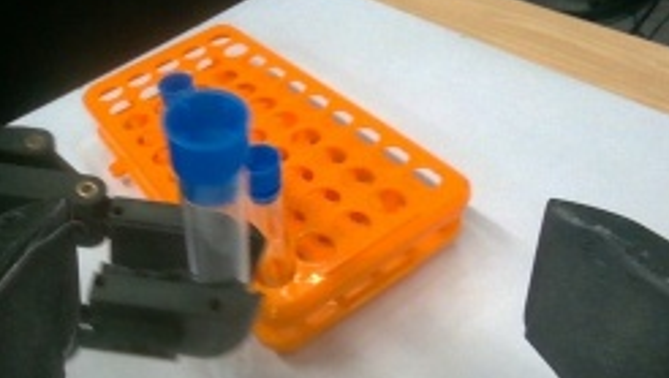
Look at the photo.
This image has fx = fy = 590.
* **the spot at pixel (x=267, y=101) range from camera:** 0.367 m.
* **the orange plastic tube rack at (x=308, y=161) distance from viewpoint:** 0.319 m.
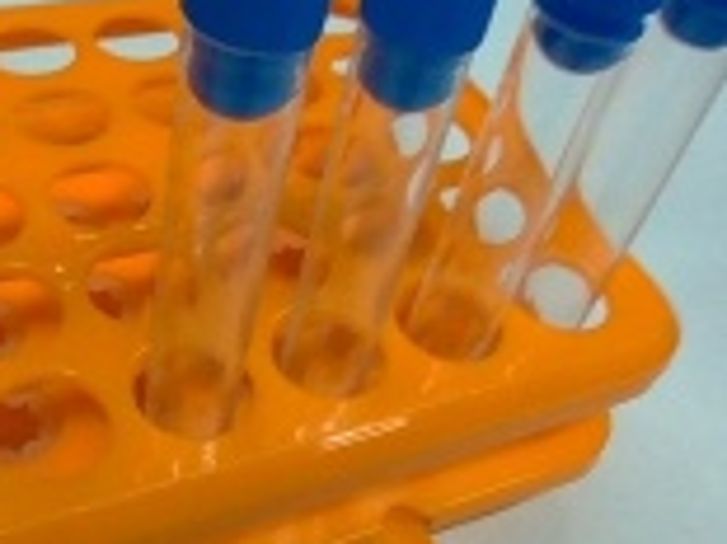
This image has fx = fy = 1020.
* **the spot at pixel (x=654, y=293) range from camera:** 0.185 m.
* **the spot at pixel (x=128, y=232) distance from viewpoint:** 0.170 m.
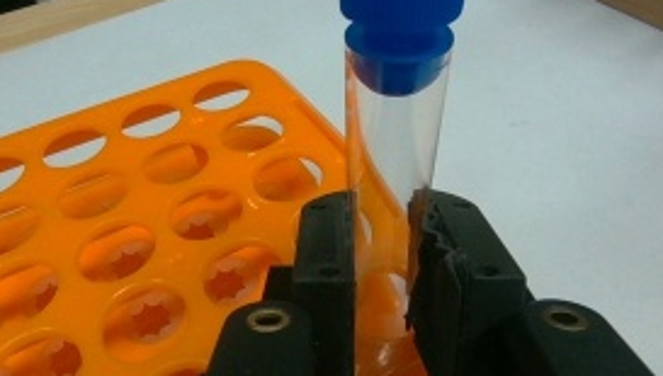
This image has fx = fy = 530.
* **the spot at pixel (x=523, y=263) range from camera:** 0.173 m.
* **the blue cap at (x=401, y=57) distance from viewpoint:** 0.058 m.
